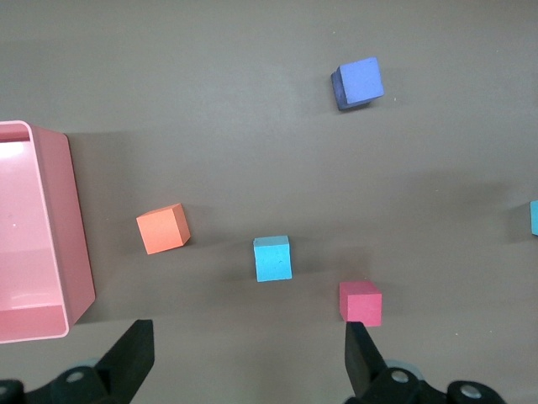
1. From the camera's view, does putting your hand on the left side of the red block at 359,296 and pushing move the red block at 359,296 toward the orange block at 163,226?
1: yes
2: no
2
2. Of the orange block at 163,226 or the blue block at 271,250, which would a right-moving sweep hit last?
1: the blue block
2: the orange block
1
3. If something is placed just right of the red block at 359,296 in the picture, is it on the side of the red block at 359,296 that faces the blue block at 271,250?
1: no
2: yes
1
